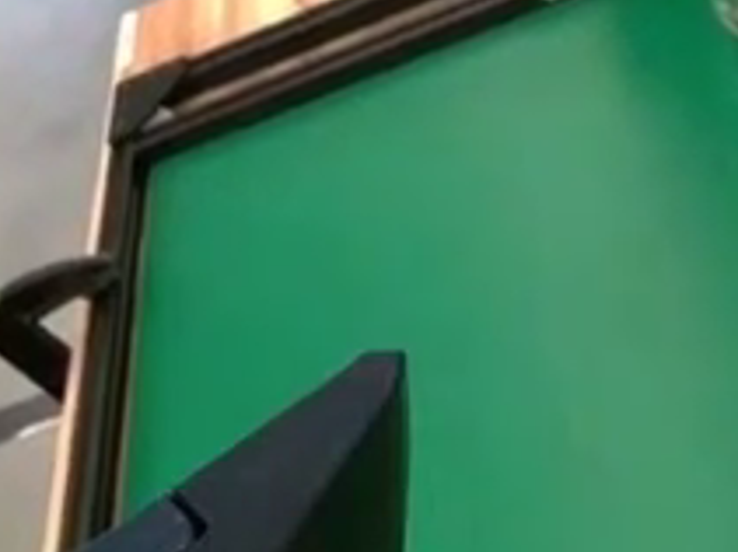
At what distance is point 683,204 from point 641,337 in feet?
0.266

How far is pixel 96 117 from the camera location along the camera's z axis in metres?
2.415

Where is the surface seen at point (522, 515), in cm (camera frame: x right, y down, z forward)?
(7.2, 11.0, 52.7)

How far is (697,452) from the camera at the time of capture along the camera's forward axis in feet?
1.646

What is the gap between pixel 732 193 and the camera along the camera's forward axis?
1.872 ft

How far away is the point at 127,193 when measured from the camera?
2.582 ft

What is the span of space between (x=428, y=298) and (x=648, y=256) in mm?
125

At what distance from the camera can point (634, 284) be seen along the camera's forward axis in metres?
0.567

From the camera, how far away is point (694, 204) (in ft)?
1.898

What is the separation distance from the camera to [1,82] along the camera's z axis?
2.677 m

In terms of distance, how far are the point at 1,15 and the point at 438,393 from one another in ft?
8.433

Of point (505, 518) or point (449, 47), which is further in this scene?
point (449, 47)

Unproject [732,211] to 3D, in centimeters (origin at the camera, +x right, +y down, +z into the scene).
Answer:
(18.7, -3.3, 56.4)

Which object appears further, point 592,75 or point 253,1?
point 253,1

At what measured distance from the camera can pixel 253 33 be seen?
82.0cm

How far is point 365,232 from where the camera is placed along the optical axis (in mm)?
679

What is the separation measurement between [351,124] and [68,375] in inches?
9.63

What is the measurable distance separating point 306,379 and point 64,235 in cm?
167.1

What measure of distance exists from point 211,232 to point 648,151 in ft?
0.947

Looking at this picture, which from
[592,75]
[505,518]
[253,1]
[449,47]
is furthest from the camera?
[253,1]

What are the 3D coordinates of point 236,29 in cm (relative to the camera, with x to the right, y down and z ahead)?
(-9.5, -18.1, 83.5)

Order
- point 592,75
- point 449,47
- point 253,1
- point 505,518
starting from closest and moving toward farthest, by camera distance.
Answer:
point 505,518 → point 592,75 → point 449,47 → point 253,1
